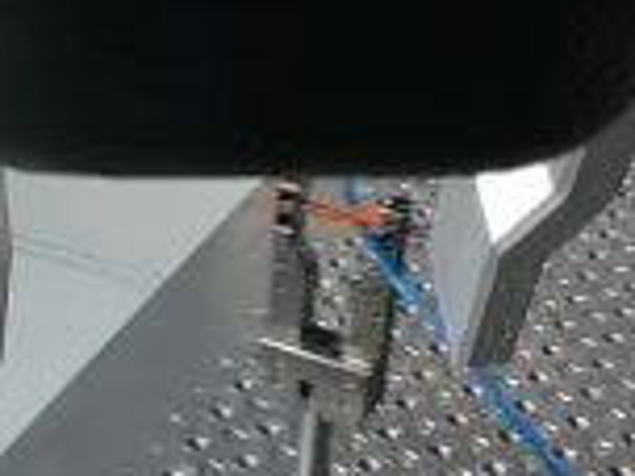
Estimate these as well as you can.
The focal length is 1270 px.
Please tell me whether point (632, 256) or the clip at pixel (319, 352) is farther from the camera.
point (632, 256)
Is point (244, 85) located more distant from the camera compared to point (357, 352)? (Y/N)
N
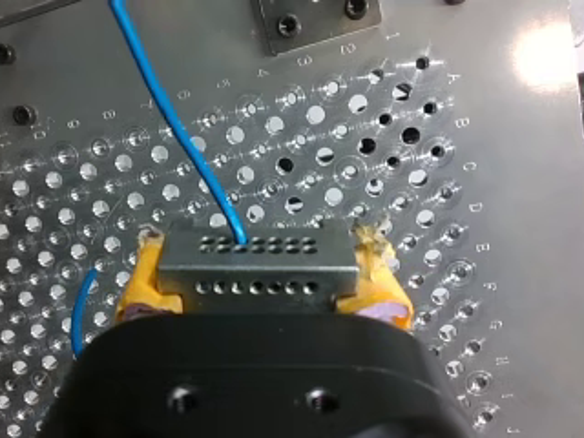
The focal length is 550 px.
Please tell me whether the connector at pixel (254, 274) or point (287, 139) is farther from the camera.
point (287, 139)
Is point (230, 238) located more distant from the camera compared to point (473, 283)? (Y/N)
N
